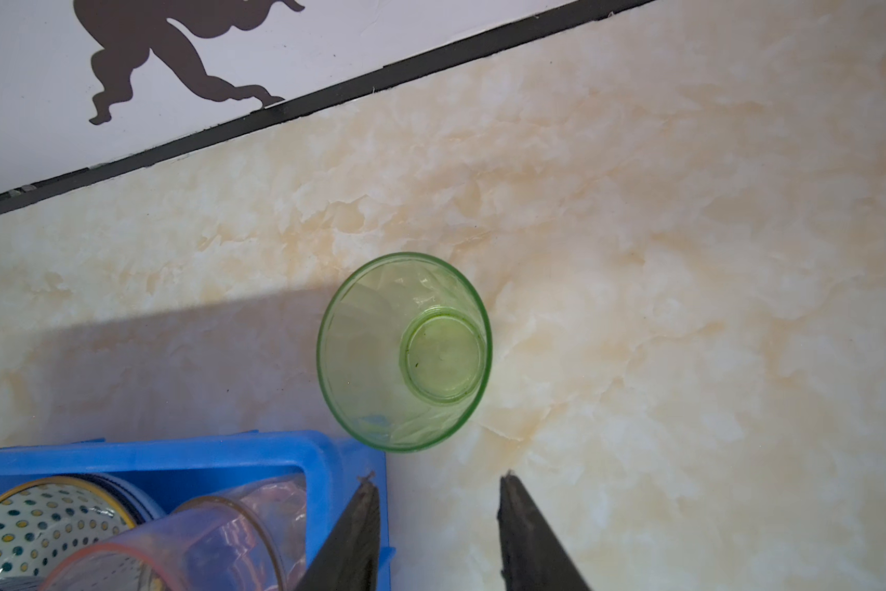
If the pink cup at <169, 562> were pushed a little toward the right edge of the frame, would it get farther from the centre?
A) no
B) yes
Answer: A
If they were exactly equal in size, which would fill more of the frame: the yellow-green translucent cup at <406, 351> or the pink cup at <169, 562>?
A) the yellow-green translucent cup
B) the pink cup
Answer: B
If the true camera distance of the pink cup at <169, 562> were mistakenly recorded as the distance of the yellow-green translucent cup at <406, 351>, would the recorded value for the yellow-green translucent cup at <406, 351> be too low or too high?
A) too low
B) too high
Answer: A
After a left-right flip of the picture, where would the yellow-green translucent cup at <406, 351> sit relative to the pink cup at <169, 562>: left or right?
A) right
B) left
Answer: B
